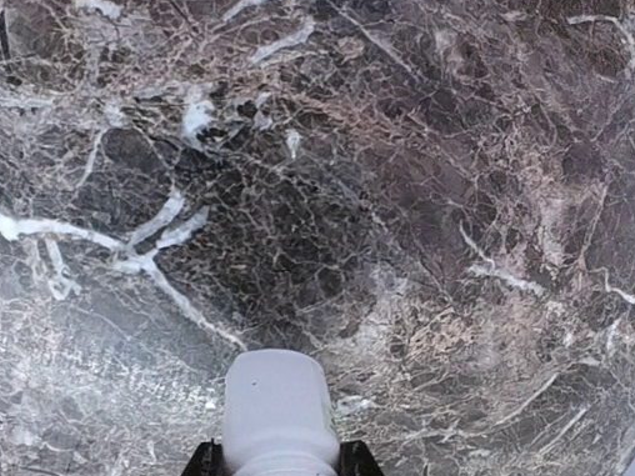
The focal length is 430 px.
the spot at (x=549, y=422) or the spot at (x=475, y=185) in front: the spot at (x=475, y=185)
camera range gap the spot at (x=391, y=475) over the spot at (x=326, y=15): 5.3 cm
farther from viewpoint the white bottle near (x=276, y=432) vs the spot at (x=399, y=45): the spot at (x=399, y=45)
sensor-to-spot at (x=496, y=96) distance: 14.6 cm
